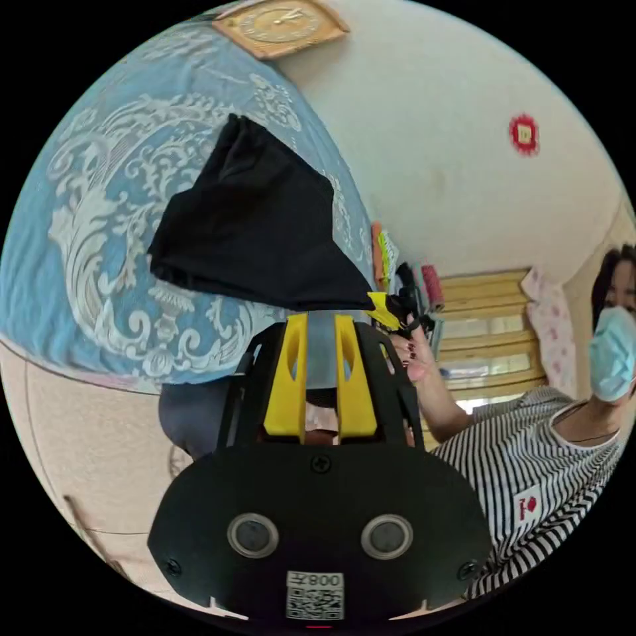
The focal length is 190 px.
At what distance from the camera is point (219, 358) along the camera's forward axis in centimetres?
17.7

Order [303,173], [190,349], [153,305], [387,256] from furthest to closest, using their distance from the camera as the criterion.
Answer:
[387,256]
[303,173]
[190,349]
[153,305]

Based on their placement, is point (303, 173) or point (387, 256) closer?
point (303, 173)

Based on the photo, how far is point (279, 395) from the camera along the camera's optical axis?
0.073 m

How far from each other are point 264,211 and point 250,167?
0.250ft

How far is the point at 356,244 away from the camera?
0.758 m

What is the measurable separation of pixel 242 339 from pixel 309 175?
14.90 inches

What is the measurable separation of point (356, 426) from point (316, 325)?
12.88 inches

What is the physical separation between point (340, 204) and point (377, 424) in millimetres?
755

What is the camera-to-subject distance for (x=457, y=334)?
1.562 meters

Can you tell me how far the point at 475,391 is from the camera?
1.348 meters

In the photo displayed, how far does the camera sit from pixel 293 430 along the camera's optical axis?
6.1 centimetres

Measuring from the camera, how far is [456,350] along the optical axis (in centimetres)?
153.3

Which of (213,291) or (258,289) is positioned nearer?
(213,291)

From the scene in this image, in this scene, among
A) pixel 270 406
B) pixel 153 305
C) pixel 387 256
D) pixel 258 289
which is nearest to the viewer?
pixel 270 406

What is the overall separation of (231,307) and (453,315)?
6.595ft

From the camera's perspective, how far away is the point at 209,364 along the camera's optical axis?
16.7 cm

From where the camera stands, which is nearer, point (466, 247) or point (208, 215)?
point (208, 215)

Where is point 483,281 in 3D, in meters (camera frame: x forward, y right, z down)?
(1.482, 1.745, -0.450)

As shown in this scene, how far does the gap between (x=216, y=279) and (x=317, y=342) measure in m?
0.250

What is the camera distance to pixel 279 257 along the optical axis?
25.2cm

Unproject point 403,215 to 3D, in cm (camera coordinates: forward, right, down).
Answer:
(107.6, 57.9, -74.6)

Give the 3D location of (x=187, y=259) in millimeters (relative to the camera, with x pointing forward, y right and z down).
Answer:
(142, -123, -61)
